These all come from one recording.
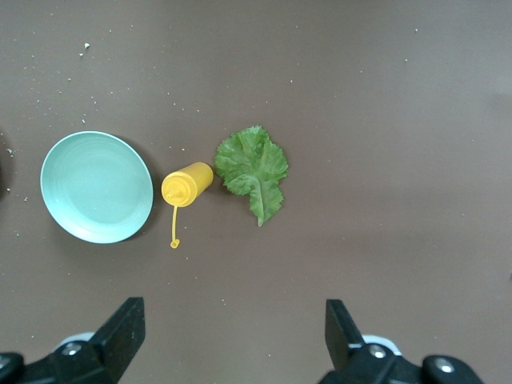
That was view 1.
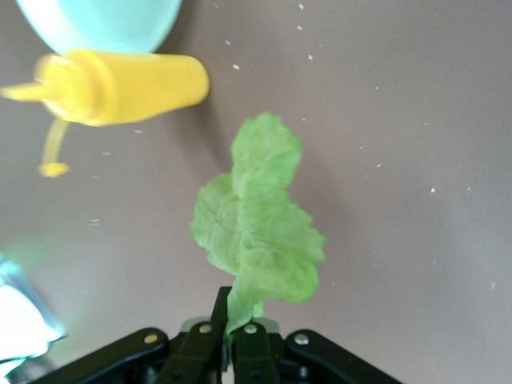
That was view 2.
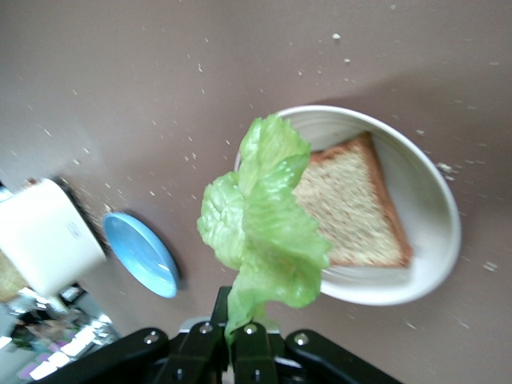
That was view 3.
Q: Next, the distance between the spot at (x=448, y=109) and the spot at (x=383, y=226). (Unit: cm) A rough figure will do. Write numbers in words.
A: nine centimetres
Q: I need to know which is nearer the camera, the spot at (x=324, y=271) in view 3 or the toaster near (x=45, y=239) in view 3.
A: the spot at (x=324, y=271) in view 3
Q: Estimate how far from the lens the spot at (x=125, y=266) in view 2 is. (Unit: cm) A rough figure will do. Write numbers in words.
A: forty-five centimetres
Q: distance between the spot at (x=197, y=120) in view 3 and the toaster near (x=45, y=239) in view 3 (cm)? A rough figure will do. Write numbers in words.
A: fifty-two centimetres
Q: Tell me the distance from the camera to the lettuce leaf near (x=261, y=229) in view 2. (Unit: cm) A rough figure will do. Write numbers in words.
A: sixteen centimetres
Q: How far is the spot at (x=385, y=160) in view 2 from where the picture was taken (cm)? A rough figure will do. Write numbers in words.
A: twenty-eight centimetres
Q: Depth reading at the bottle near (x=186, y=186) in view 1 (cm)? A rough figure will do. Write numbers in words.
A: forty centimetres
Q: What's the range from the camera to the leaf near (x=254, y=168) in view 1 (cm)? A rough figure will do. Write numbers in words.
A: fifty-three centimetres
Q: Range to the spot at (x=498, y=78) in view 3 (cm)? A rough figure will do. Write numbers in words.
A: seventeen centimetres
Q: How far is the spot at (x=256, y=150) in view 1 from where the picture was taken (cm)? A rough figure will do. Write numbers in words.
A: fifty-three centimetres
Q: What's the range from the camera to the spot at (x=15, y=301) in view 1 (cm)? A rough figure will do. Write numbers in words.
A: sixty-two centimetres
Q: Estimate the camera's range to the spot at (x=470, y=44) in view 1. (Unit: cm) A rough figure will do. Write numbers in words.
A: forty-nine centimetres
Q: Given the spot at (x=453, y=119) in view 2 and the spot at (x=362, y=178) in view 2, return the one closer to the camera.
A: the spot at (x=453, y=119) in view 2
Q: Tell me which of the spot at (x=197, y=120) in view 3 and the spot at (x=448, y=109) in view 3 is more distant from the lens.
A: the spot at (x=197, y=120) in view 3
